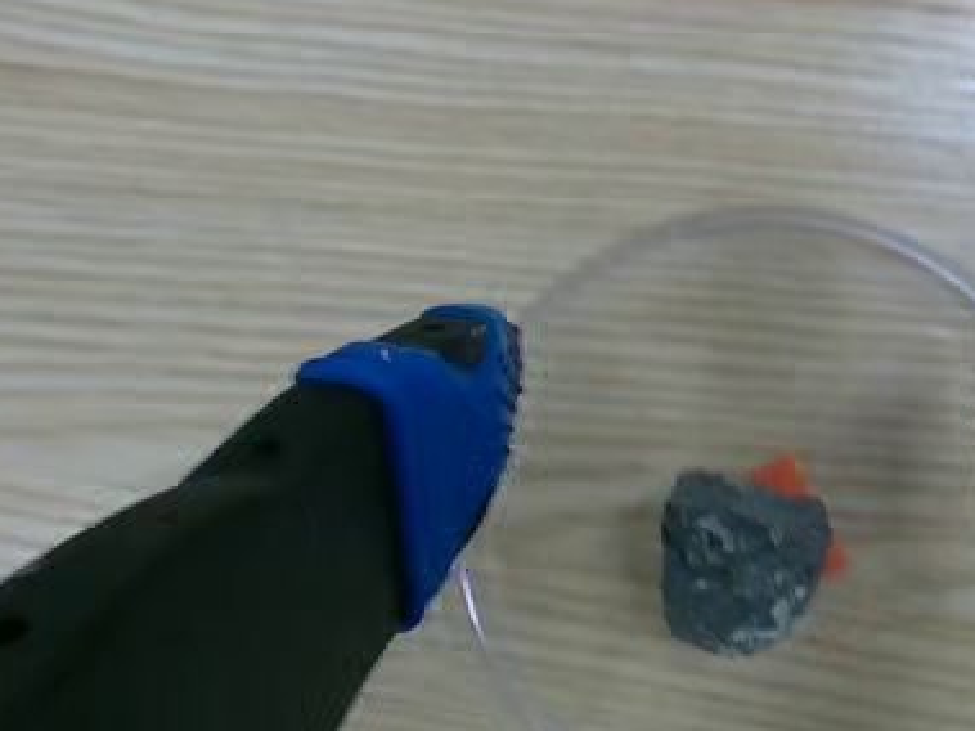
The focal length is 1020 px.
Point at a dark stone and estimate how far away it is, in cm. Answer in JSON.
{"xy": [747, 546], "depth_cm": 13.0}
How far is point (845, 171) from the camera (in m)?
0.152
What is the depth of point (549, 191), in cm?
15.6
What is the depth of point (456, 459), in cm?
11.0
